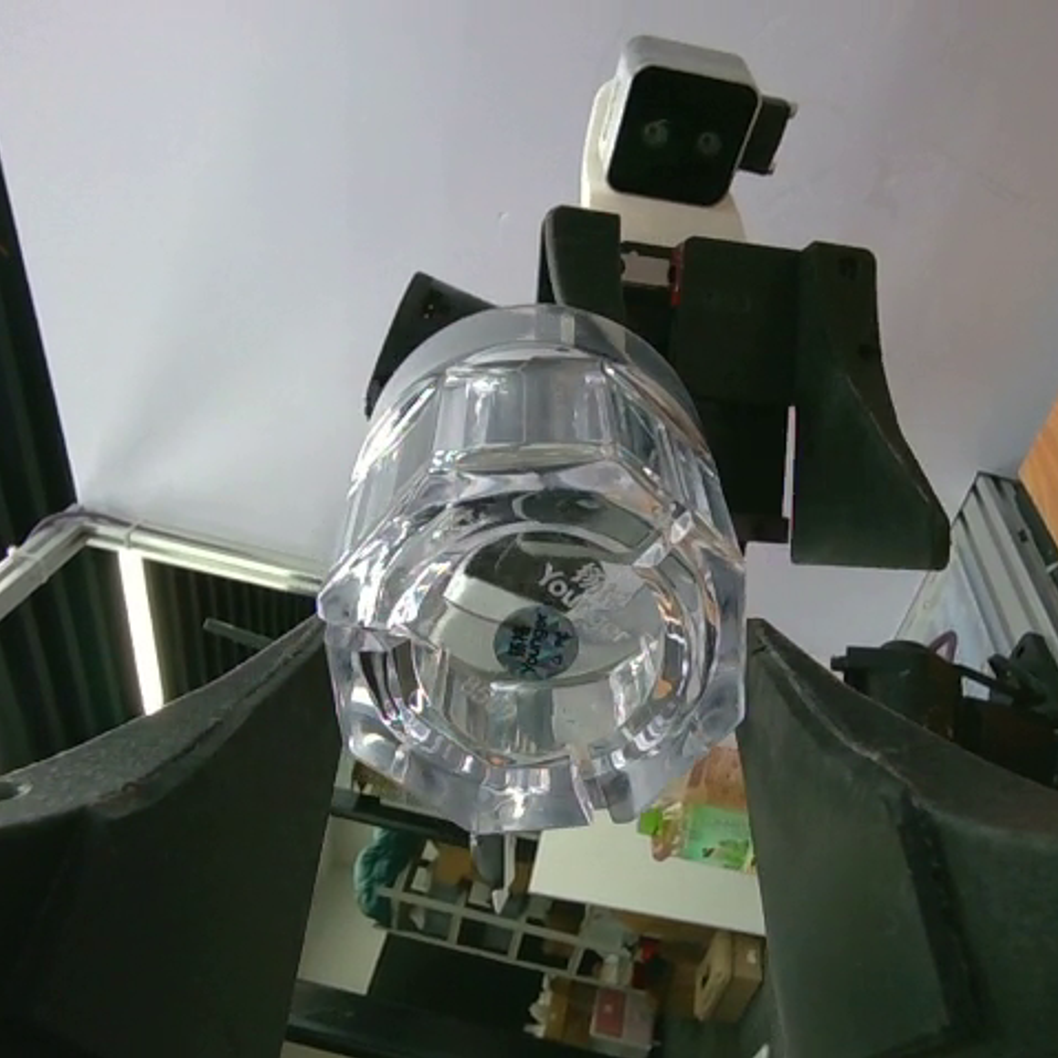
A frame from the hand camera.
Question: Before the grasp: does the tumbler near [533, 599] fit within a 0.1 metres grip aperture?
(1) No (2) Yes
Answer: (2)

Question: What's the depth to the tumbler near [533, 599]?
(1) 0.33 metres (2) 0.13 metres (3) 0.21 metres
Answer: (2)

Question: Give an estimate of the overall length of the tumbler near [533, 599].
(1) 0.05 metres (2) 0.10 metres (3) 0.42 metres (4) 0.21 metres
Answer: (2)

